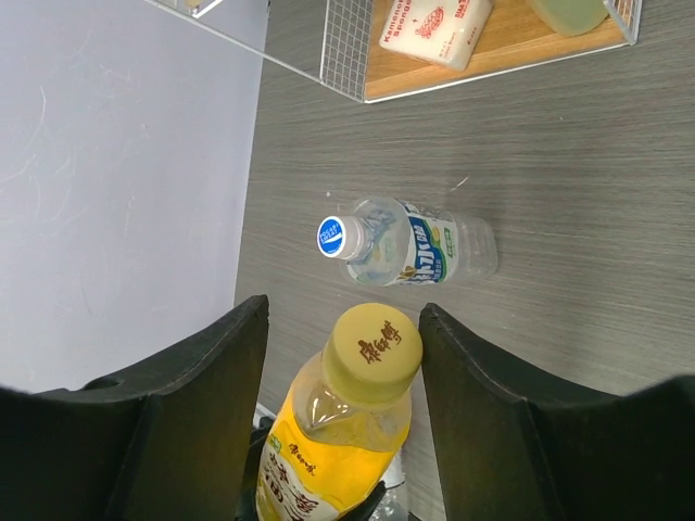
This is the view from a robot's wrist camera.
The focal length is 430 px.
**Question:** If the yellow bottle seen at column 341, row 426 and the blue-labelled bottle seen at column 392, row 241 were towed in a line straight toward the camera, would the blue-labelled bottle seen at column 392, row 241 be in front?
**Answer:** no

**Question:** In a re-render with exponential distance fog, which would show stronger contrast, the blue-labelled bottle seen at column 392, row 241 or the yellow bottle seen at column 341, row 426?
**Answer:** the yellow bottle

